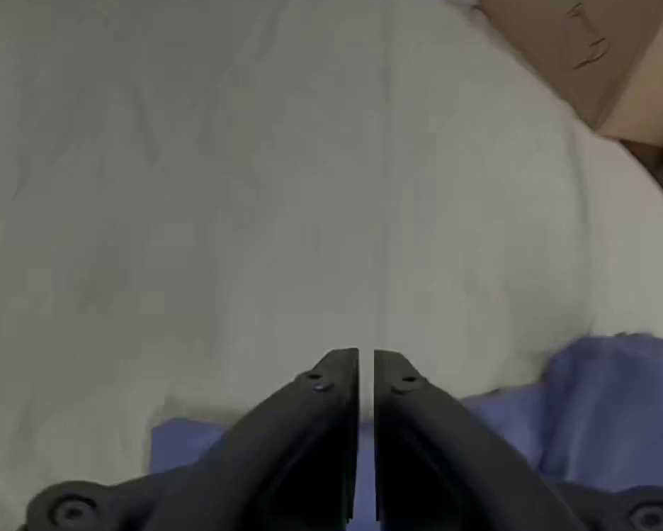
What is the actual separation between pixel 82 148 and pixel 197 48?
250 mm

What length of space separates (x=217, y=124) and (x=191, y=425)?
0.300m

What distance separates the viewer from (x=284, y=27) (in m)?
0.577

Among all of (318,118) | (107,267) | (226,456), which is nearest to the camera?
(226,456)

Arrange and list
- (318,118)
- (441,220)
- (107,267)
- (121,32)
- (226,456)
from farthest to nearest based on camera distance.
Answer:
(121,32)
(318,118)
(441,220)
(107,267)
(226,456)

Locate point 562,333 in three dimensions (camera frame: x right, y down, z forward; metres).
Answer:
(0.199, 0.068, 0.315)

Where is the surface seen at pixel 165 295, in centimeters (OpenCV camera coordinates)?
(-12.1, 2.5, 28.2)

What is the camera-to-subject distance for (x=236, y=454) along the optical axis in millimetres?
72

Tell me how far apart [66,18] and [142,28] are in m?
0.168

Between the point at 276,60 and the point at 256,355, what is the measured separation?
413 mm

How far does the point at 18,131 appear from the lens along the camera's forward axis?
0.341 metres

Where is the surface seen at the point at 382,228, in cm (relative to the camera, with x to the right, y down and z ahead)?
(4.5, -3.2, 35.5)

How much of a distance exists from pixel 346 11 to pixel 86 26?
482mm

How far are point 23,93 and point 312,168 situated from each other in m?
0.384

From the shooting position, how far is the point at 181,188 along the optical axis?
1.121ft

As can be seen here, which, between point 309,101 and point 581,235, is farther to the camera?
point 309,101

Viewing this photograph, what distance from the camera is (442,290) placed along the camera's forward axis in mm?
327

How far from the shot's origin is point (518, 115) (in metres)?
0.538

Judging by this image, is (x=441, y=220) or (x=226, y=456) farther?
(x=441, y=220)

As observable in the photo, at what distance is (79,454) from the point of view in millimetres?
207

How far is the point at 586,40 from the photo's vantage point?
54.7 cm

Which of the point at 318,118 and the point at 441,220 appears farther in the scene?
the point at 318,118

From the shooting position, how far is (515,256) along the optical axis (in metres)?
0.361
